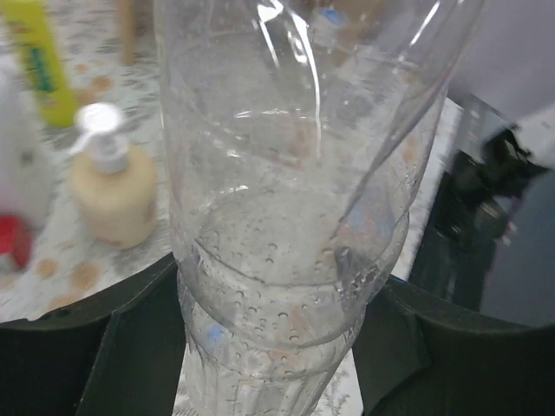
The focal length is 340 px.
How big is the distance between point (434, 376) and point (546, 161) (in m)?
0.53

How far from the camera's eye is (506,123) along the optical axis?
29.45 inches

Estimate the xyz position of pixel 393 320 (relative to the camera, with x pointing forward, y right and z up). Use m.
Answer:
(0.081, 0.029, -0.026)

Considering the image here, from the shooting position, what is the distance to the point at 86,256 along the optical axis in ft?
1.24

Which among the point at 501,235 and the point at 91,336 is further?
the point at 501,235

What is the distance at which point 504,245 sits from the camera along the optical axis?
57.9cm

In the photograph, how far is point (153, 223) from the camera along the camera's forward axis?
0.39m

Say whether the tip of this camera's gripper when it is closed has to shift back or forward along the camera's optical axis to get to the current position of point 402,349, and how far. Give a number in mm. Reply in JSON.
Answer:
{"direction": "back", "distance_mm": 74}

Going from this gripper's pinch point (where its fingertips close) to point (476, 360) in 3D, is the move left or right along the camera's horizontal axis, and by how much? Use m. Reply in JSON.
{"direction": "right", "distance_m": 0.032}

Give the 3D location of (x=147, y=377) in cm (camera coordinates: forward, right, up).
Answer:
(9.2, -3.3, -4.5)

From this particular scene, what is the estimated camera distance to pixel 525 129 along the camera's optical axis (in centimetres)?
46.7

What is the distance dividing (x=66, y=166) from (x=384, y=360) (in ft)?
1.46

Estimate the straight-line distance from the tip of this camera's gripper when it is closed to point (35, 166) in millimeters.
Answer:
301

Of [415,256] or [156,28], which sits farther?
[156,28]

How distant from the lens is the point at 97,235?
1.168ft

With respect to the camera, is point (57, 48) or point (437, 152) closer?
point (57, 48)

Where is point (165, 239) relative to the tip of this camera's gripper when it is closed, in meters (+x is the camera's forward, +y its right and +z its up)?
(0.264, -0.127, -0.017)

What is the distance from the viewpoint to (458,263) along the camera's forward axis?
532 mm

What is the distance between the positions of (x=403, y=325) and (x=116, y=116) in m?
0.25

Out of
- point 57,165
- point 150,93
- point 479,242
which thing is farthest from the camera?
point 479,242

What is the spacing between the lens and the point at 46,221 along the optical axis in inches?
14.94

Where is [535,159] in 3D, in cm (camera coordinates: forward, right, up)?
(46.0, 36.2, 7.0)

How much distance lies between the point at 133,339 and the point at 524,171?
564 millimetres

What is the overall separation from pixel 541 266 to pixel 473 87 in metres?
0.40

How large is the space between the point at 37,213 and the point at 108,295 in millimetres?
335

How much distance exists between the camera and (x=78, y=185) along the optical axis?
0.29 meters

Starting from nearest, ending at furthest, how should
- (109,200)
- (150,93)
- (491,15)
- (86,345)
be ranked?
1. (86,345)
2. (109,200)
3. (150,93)
4. (491,15)
